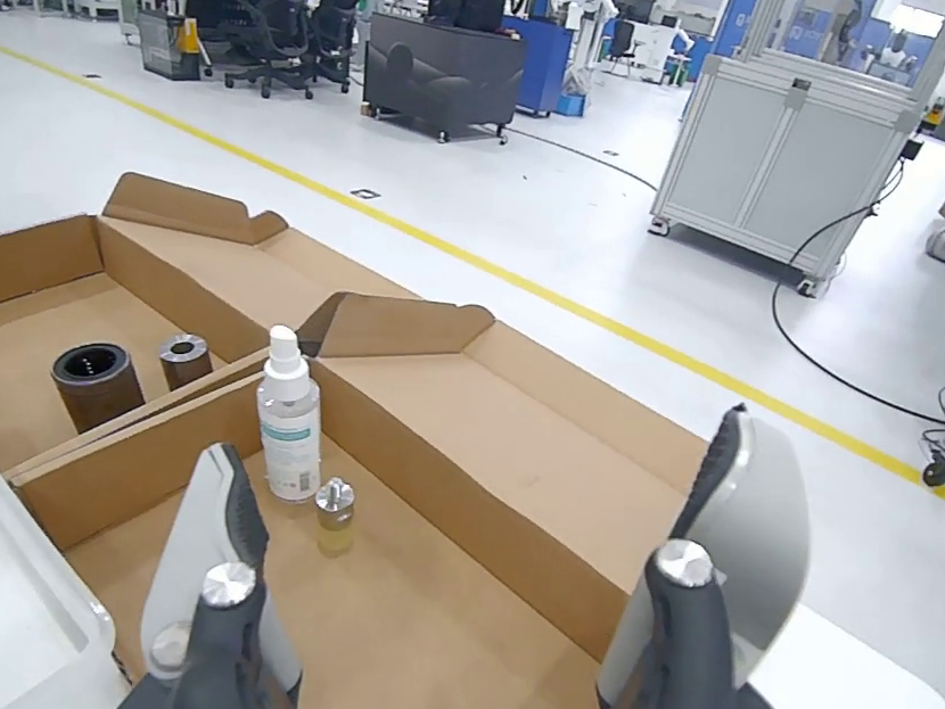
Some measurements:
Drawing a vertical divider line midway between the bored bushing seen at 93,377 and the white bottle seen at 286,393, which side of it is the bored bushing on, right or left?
left
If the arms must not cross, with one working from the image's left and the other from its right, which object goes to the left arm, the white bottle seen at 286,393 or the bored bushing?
the bored bushing
